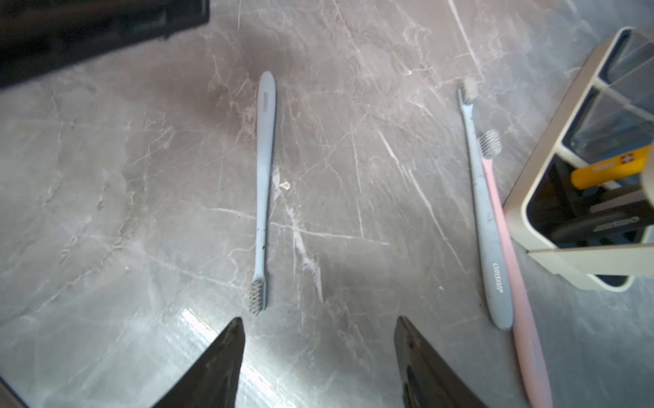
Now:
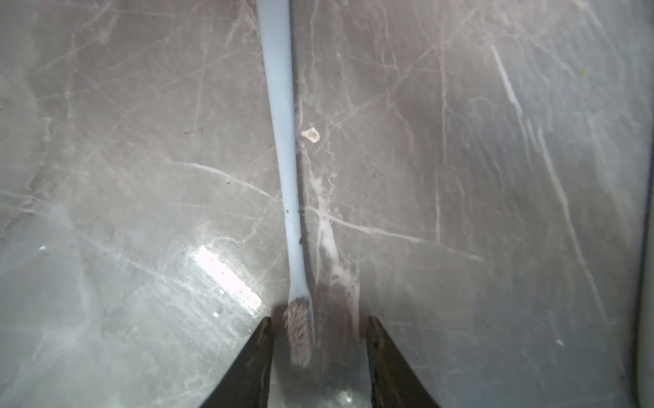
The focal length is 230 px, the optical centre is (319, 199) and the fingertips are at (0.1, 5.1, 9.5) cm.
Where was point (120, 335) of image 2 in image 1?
[174, 317]
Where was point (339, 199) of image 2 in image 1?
[303, 219]
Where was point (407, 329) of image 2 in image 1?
[350, 291]
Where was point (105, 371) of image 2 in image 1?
[164, 343]
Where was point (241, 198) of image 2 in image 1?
[247, 224]
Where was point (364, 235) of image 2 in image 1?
[320, 238]
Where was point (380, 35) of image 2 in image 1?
[318, 130]
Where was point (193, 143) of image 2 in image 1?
[218, 197]
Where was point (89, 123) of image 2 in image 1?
[157, 192]
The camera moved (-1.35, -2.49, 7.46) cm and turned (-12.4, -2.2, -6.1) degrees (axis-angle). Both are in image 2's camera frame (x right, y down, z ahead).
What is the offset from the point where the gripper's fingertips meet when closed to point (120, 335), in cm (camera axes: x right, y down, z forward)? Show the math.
Same point in image 1: (174, 317)
Lens distortion: small
With the camera's turn undone = (174, 317) rotated by (12.4, 2.2, 6.1) degrees = (188, 244)
Parallax in y = 244 - 335 = -91 px
Pixels from centre = 244 - 199 = 45 px
Depth = (focal length × move down - pixels from centre × move ahead) / parallax = (230 × (-2.49) - 45 × 7.46) / (-91) = (-572.7 - 335.7) / (-91) = -908.4 / (-91) = 10.0 cm
Right of the camera ≈ -8.7 cm
Down from the camera ≈ 5.6 cm
Offset = (right, down, depth) - fingertips = (-8.7, 5.6, 10.0) - (0.1, 5.1, 9.5) = (-8.8, 0.5, 0.5) cm
If I closed now, would that point be between the fingertips? no
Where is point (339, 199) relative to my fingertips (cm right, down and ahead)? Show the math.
Same point in image 1: (303, 219)
Lens distortion: small, but non-square pixels can throw off triangulation
Depth by eye ≈ 10.1 cm
Right of the camera = (x - centre x) × depth / focal length = (339 - 319) × 10.1 / 230 = 0.9 cm
Down from the camera = (y - centre y) × depth / focal length = (199 - 199) × 10.1 / 230 = 0.0 cm
Offset = (right, down, depth) - fingertips = (0.9, 0.0, 10.1) - (0.1, 5.1, 9.5) = (0.8, -5.1, 0.6) cm
If I closed now, would that point be between the fingertips? no
